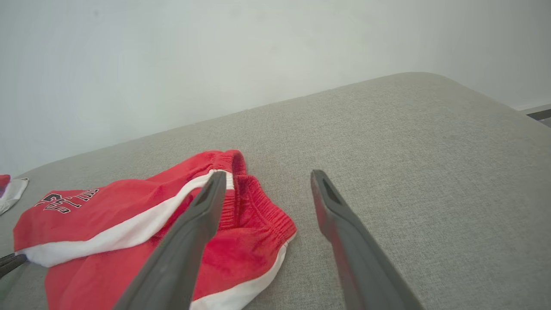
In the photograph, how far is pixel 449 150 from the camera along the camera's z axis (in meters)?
0.217

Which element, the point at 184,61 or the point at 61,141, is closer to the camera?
the point at 184,61

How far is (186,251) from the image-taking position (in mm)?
67

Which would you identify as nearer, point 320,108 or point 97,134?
point 320,108

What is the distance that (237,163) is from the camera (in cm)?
24.0

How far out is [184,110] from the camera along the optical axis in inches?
22.98

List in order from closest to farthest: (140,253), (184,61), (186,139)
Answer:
(140,253), (186,139), (184,61)

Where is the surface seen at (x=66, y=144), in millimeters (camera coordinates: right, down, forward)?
(-656, -83, 624)

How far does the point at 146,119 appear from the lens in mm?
591

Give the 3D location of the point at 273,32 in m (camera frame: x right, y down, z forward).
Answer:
(-0.008, -0.322, 0.480)

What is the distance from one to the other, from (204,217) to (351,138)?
8.96 inches

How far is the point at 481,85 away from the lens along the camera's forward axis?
22.51 inches

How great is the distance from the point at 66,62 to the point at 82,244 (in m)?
0.565

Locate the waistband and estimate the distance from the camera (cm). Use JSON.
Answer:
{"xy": [258, 207], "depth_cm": 18.2}

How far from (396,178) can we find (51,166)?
667 mm

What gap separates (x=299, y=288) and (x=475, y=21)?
727mm

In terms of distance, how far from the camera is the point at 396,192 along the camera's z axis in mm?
193

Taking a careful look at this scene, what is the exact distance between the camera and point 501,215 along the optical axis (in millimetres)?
158
